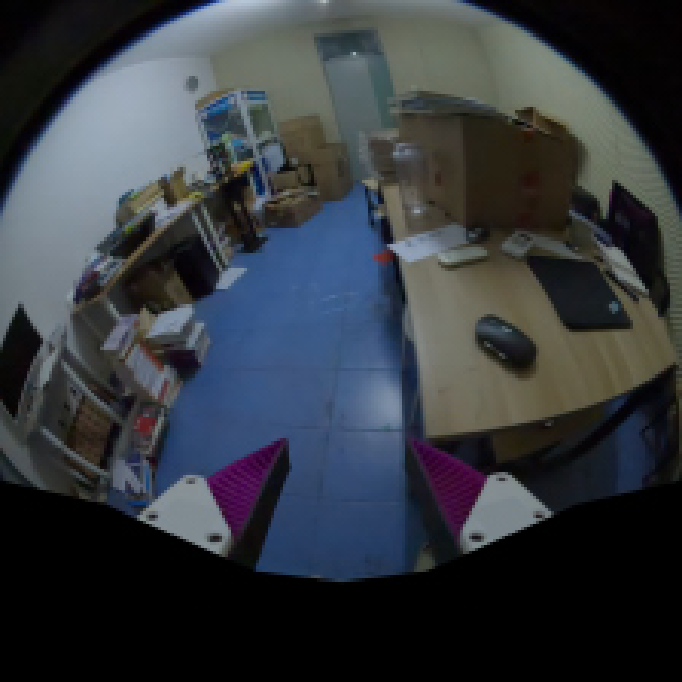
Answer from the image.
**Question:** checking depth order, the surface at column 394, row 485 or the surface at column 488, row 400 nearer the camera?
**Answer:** The surface at column 488, row 400

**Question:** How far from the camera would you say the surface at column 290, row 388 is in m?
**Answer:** Approximately 1.22 m

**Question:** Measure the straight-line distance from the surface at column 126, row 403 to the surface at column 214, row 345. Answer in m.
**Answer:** Approximately 0.75 m

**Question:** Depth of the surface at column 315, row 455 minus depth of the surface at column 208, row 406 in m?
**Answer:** Approximately -0.24 m

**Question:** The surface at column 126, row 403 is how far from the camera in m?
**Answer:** Approximately 1.23 m

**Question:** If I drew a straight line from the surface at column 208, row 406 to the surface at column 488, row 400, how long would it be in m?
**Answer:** Approximately 1.30 m

